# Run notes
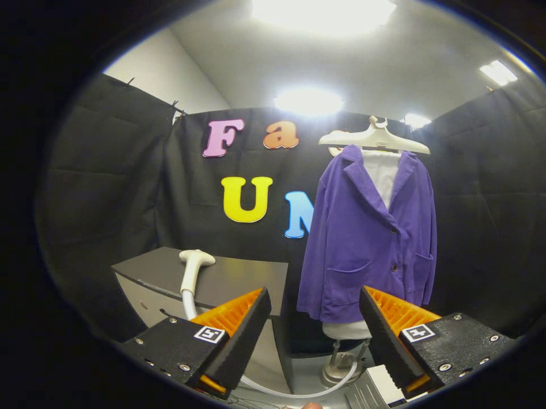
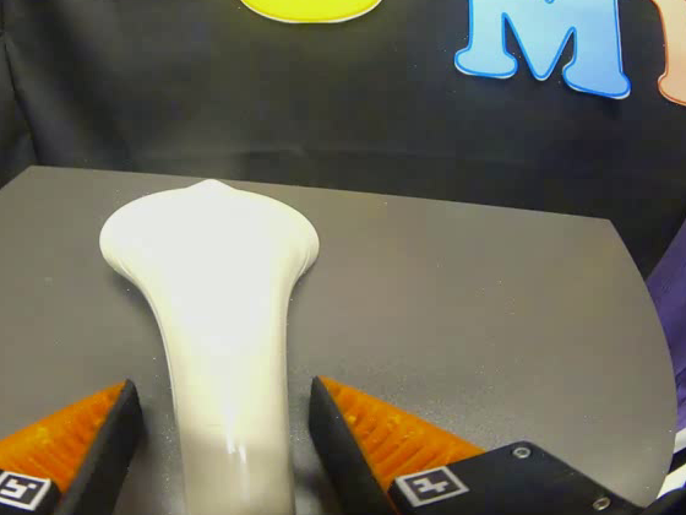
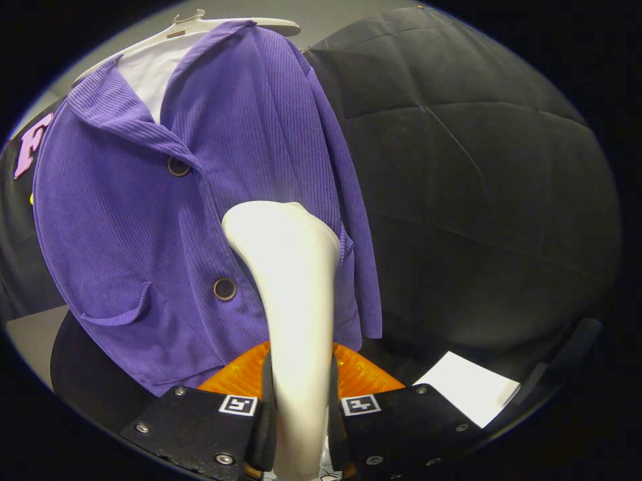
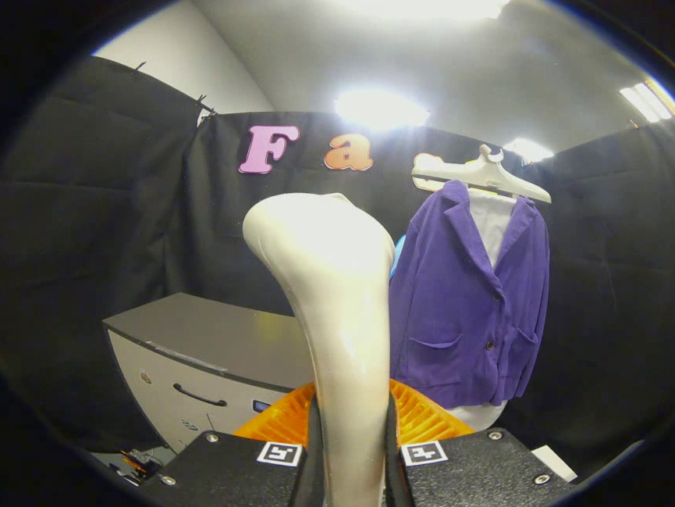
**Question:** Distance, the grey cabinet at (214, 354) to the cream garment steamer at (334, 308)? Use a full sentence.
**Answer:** The cream garment steamer at (334, 308) lies at a distance from the grey cabinet at (214, 354) of about 40.4 centimetres.

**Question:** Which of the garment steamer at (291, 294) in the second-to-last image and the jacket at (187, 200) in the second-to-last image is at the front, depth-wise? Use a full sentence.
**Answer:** Between the garment steamer at (291, 294) in the second-to-last image and the jacket at (187, 200) in the second-to-last image, the one more in the foreground is the garment steamer.

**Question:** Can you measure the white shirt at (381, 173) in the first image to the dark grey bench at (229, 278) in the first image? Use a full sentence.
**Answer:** The 3D distance between the white shirt at (381, 173) in the first image and the dark grey bench at (229, 278) in the first image comes to 55.6 centimetres.

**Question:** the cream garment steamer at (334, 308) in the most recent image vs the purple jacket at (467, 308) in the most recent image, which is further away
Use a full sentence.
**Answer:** As for the cream garment steamer at (334, 308) in the most recent image and the purple jacket at (467, 308) in the most recent image, the farther away is the purple jacket.

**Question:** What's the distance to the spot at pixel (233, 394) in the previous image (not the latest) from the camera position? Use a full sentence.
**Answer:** The spot at pixel (233, 394) in the previous image (not the latest) is at a depth of 6.8 centimetres.

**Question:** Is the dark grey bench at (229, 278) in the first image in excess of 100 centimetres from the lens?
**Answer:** No.

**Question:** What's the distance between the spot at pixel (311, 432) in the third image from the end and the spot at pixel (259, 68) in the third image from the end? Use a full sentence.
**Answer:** distance from the spot at pixel (311, 432) in the third image from the end to the spot at pixel (259, 68) in the third image from the end is roughly 64.7 centimetres

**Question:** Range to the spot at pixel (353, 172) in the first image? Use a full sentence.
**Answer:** Seen from the camera, the spot at pixel (353, 172) in the first image lies at a depth of 45.2 centimetres.

